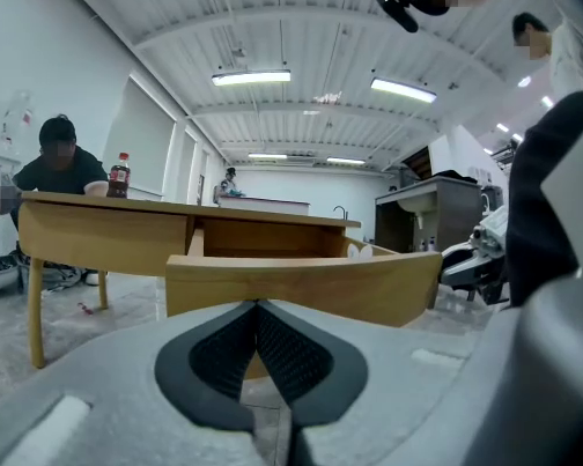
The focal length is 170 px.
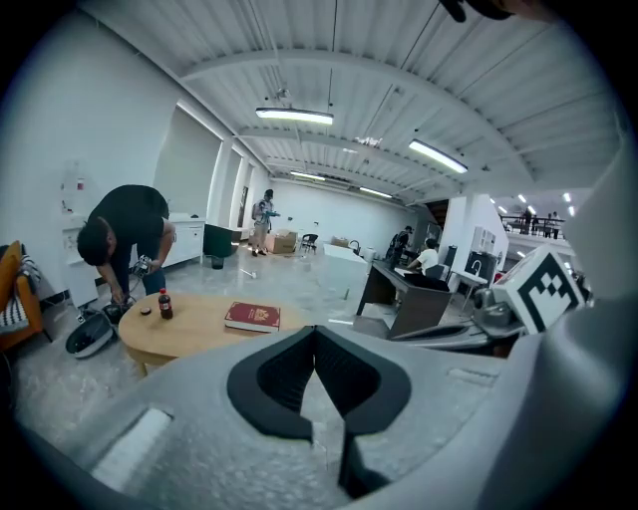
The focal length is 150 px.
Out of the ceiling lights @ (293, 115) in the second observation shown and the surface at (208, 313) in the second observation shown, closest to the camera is the surface at (208, 313) in the second observation shown.
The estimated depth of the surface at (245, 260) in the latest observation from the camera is 3.06 m.
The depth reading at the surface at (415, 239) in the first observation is 1.63 m.
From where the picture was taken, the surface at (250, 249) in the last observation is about 3.98 m away.
